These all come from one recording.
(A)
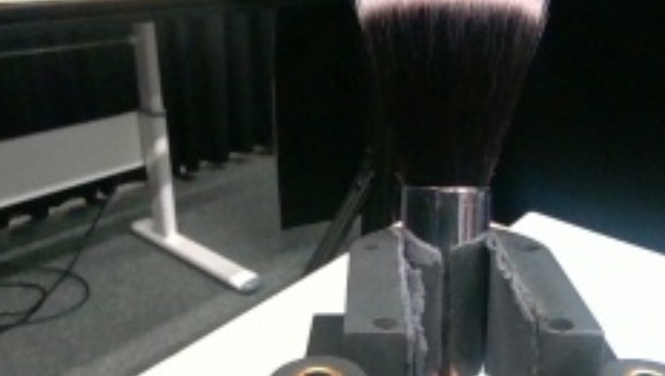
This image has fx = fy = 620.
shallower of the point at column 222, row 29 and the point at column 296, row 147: point at column 296, row 147
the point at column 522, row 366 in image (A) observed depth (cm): 8
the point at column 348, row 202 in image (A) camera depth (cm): 156
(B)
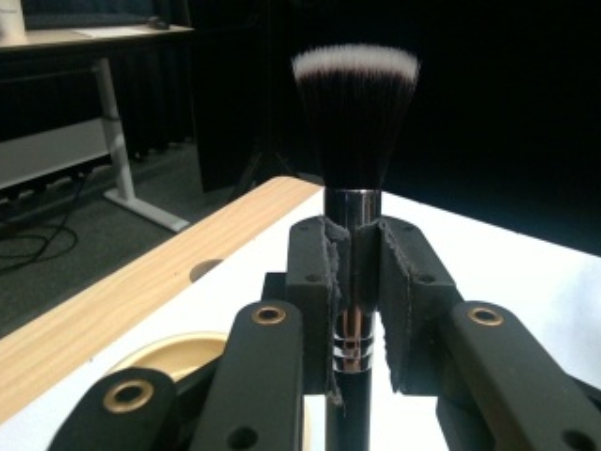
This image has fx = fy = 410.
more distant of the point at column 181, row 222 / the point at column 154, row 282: point at column 181, row 222
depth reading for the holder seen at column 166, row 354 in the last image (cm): 21
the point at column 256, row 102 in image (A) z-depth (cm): 244
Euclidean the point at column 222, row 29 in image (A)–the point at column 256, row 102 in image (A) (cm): 32
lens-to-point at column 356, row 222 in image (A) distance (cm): 167
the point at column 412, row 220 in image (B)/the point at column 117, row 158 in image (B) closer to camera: point at column 412, row 220 in image (B)
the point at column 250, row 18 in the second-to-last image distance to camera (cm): 230
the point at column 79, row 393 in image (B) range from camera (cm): 28
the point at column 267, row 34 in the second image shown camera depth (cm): 133
